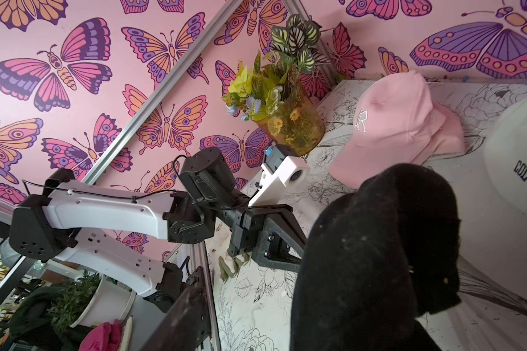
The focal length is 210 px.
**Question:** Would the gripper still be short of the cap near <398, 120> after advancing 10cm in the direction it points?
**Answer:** Yes

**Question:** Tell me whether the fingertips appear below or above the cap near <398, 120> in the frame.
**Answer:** Below

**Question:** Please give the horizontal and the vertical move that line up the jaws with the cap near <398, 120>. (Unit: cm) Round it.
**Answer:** Right 24cm and up 2cm

